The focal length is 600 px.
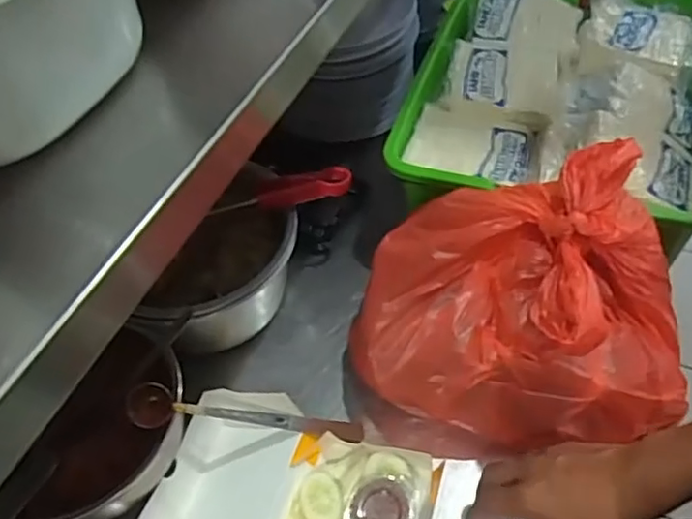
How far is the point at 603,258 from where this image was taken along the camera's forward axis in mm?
517

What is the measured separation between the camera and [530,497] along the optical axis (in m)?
0.44

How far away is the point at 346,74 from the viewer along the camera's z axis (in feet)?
2.57

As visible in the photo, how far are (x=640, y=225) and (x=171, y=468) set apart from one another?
0.48m

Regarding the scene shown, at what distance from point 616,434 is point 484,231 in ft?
0.74

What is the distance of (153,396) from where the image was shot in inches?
21.56

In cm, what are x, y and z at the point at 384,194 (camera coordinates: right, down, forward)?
(5.6, -9.4, 86.3)

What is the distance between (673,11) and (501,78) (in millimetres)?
282

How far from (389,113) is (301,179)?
268 mm

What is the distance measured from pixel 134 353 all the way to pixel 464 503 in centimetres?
34.2

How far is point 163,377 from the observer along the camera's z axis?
591 mm

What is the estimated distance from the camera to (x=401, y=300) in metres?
0.56

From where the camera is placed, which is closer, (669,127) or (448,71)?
(669,127)

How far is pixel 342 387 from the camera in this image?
2.144ft

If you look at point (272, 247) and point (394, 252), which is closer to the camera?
point (394, 252)

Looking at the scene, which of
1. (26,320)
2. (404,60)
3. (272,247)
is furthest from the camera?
(404,60)

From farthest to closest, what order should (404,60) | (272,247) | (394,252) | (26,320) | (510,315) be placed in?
1. (404,60)
2. (272,247)
3. (394,252)
4. (510,315)
5. (26,320)

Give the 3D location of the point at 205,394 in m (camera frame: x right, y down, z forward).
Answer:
(-0.138, 0.134, 0.606)

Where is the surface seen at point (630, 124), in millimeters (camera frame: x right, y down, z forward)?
(316, -150, 648)

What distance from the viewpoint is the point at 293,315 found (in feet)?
2.41

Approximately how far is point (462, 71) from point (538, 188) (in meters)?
0.23

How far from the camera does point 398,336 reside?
55.4 cm

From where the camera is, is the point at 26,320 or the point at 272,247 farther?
the point at 272,247
